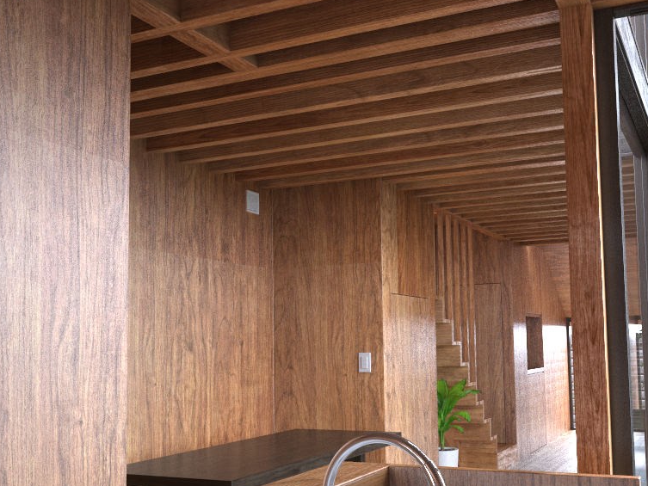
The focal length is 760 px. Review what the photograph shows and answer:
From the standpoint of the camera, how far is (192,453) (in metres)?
3.66

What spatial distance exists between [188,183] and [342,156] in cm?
93

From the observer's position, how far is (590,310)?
231 cm

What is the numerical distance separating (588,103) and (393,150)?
7.08 feet

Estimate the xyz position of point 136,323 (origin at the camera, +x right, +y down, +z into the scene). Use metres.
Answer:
(-0.99, 0.43, 4.10)

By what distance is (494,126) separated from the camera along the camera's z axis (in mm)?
3932

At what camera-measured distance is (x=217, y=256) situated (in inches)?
188

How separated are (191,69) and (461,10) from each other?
119cm

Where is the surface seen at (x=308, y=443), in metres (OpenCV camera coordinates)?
(-0.08, 1.04, 3.93)

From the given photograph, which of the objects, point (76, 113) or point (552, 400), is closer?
point (76, 113)

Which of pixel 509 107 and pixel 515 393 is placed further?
pixel 515 393

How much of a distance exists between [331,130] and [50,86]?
214 centimetres

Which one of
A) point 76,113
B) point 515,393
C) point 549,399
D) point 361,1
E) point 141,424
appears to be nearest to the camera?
point 76,113

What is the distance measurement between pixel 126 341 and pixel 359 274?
289cm

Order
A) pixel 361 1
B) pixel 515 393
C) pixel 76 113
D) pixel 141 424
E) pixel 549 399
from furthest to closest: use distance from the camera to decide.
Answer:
pixel 549 399
pixel 515 393
pixel 141 424
pixel 361 1
pixel 76 113

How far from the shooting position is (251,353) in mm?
5019

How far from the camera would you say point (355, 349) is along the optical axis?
495 cm

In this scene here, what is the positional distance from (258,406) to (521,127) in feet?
8.21

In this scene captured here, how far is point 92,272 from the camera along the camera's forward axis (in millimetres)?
2138

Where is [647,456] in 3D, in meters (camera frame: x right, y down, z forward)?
(1.48, 0.98, 3.36)

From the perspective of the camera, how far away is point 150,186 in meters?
4.29

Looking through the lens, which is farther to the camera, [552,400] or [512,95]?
[552,400]

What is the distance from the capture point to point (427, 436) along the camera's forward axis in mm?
5428
